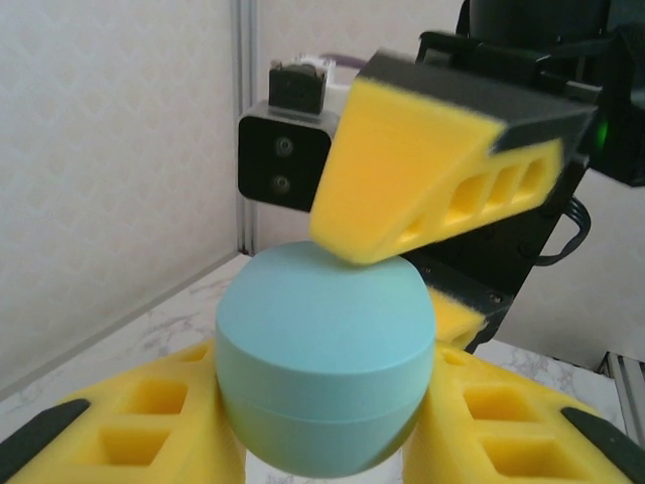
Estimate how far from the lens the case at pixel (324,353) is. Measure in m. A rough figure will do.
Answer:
0.06 m
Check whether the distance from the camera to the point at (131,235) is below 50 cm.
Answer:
no
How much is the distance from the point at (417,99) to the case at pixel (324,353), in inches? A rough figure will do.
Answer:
2 in
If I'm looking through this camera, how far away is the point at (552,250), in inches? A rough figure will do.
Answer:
25 in
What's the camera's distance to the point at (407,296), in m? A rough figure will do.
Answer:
0.07 m
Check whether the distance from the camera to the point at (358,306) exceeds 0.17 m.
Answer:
no
